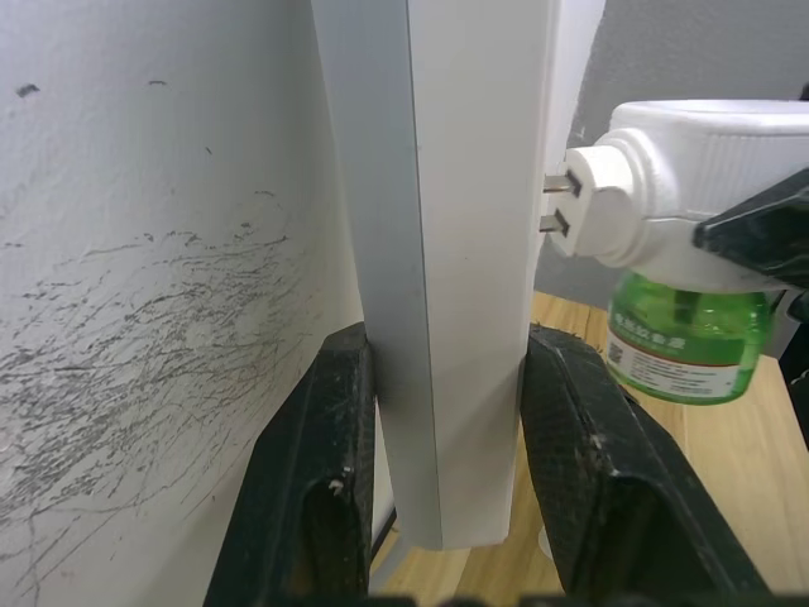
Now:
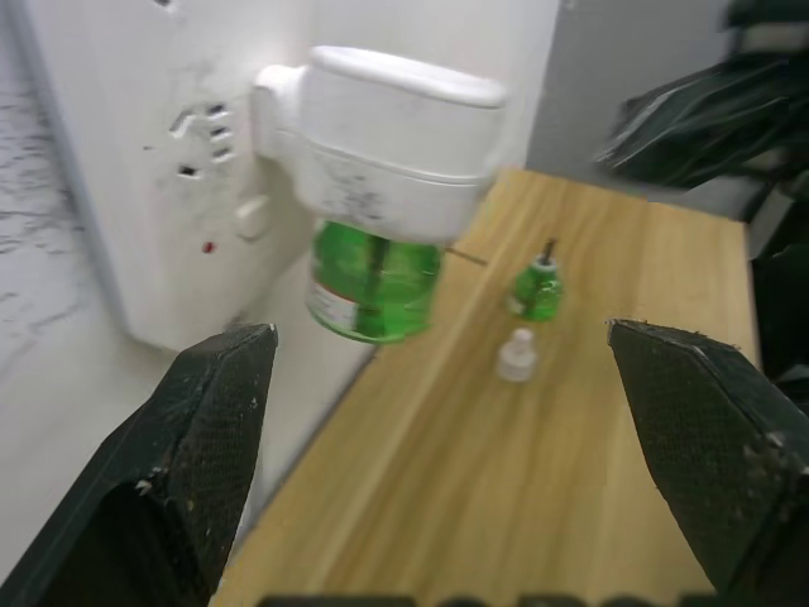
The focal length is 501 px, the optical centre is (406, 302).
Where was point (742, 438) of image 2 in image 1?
on the gripper
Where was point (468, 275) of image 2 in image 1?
hidden
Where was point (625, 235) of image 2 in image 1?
hidden
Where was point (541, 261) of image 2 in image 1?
hidden
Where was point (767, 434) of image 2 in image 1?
on the gripper
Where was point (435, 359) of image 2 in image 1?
hidden
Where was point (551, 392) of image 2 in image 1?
hidden
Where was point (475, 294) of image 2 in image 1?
hidden
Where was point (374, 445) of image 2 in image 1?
out of view
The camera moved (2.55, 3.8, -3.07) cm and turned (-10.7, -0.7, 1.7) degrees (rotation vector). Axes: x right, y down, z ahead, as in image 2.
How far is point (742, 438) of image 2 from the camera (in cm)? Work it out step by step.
Same point in image 1: it moves with the camera, so can't triangulate
Depth by eye ≈ 6.5 cm
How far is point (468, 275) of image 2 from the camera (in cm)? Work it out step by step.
Same point in image 1: hidden, so can't triangulate
Depth by eye ≈ 47.7 cm
